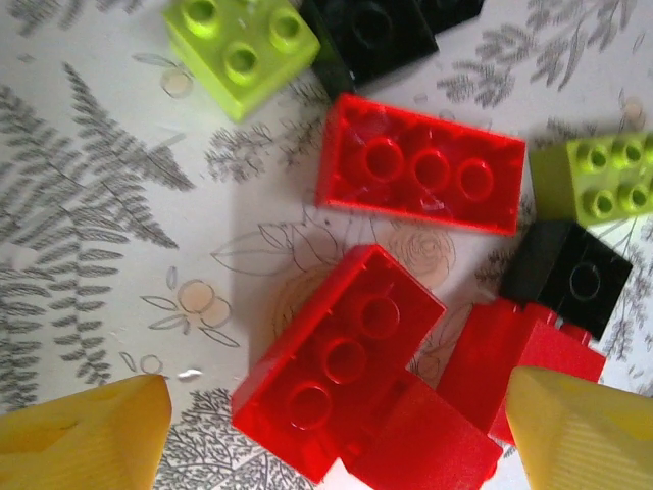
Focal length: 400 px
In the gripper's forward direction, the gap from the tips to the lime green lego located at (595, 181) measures 6.8 cm.
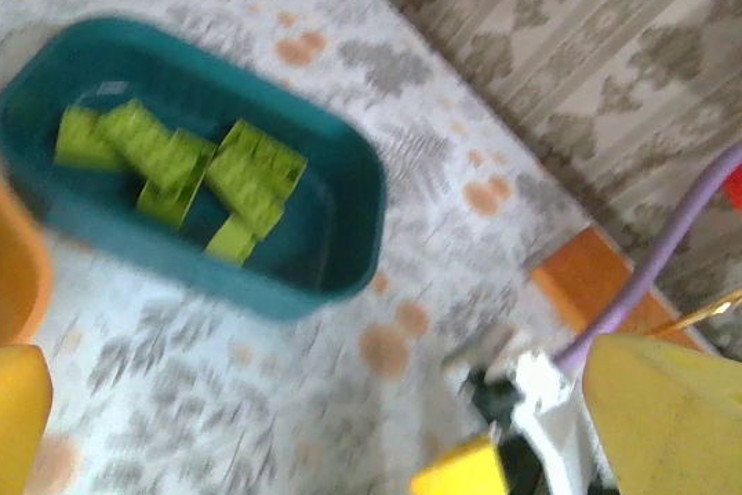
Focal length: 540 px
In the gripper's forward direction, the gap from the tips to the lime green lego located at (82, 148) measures 25.3 cm.
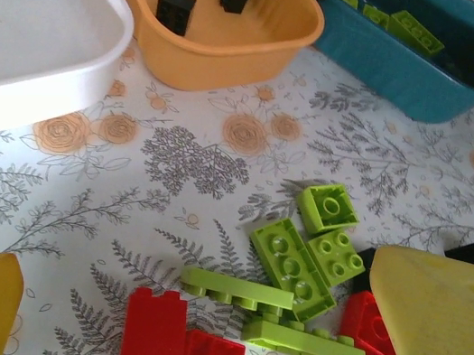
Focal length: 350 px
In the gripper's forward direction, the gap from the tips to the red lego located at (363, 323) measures 7.6 cm.
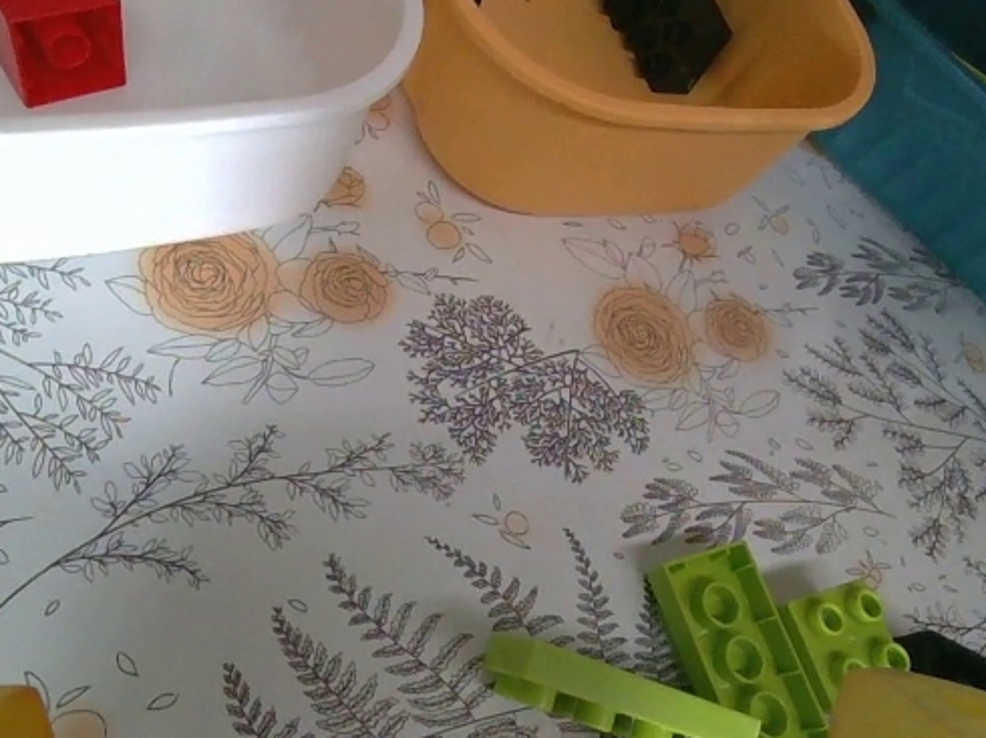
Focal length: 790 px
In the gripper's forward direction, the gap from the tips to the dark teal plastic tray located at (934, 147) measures 25.7 cm.
